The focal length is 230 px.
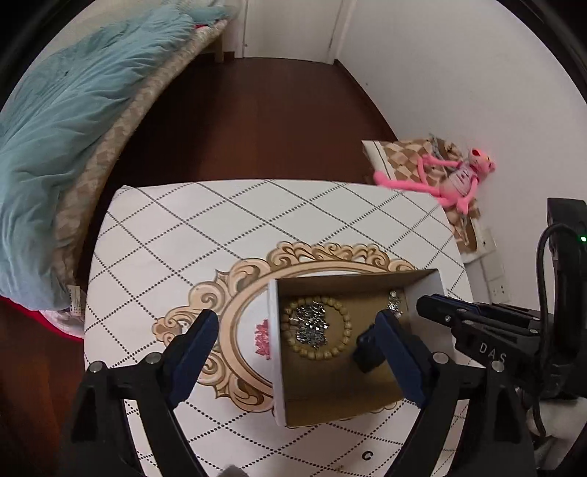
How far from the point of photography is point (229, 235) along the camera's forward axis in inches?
10.32

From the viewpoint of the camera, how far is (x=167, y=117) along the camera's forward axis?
96.3 centimetres

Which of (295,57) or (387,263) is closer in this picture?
(387,263)

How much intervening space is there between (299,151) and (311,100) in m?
0.558

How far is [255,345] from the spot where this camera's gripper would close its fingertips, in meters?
0.115

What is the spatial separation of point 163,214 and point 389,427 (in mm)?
393

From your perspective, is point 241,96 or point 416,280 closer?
point 416,280

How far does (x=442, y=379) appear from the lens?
0.187 feet

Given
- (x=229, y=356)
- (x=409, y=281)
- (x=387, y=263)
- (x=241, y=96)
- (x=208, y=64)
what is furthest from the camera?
(x=208, y=64)

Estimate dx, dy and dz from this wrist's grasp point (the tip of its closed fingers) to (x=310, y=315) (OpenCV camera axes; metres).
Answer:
(0.016, 0.035, 0.101)

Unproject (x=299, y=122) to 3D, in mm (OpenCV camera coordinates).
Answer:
(22, -680, 1073)

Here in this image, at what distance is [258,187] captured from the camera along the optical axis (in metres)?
0.297

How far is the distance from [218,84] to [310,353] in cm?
166.5

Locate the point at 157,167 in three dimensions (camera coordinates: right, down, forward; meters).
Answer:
(-0.607, -0.359, 0.808)

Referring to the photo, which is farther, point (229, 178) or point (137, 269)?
point (229, 178)

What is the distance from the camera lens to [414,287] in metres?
0.242

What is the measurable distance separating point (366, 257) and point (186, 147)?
3.198 ft

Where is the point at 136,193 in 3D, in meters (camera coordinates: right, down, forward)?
(-0.234, -0.082, 0.264)

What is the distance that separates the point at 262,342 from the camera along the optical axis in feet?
0.716

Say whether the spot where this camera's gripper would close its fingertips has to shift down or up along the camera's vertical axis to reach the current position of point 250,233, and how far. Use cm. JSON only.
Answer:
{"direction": "up", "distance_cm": 5.4}

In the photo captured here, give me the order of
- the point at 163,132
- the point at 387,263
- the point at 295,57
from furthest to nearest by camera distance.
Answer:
the point at 295,57, the point at 163,132, the point at 387,263

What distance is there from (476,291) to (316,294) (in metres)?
0.754

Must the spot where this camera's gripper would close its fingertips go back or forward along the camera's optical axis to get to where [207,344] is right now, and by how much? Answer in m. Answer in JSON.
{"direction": "back", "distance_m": 0.034}

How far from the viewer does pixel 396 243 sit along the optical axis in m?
0.296

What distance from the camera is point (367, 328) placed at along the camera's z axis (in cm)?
23.4

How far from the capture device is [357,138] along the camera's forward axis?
1.096 meters

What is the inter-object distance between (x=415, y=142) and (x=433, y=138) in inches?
3.77
